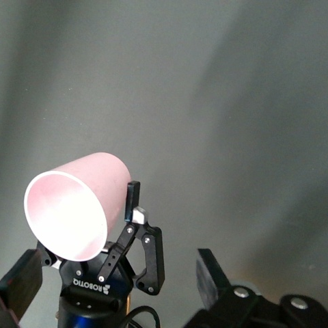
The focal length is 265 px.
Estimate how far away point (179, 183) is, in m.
0.624
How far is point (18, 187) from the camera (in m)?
0.730
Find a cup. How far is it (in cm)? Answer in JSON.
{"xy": [76, 212], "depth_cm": 29.2}
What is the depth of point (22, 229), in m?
0.795
